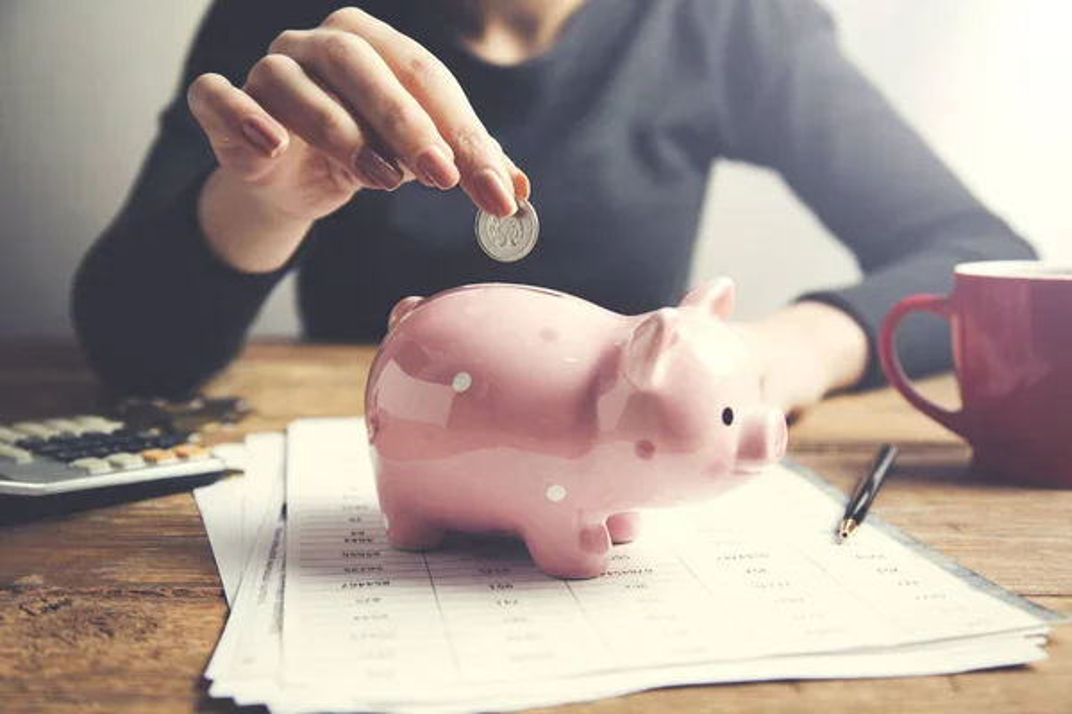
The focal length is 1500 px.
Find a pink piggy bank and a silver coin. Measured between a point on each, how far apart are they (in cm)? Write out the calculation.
Pink piggy bank: pixel (558, 418), depth ≈ 50.2 cm
Silver coin: pixel (508, 232), depth ≈ 57.9 cm
Gap in the image plane ≈ 7.1 cm
Depth gap = 57.9 − 50.2 = 7.7 cm
Distance = √(gap in the image plane² + depth gap²) = √(7.1² + 7.7²) = 10.5 cm
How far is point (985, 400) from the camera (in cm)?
64.2
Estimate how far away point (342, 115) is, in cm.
57.0
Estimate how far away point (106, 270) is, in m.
0.826
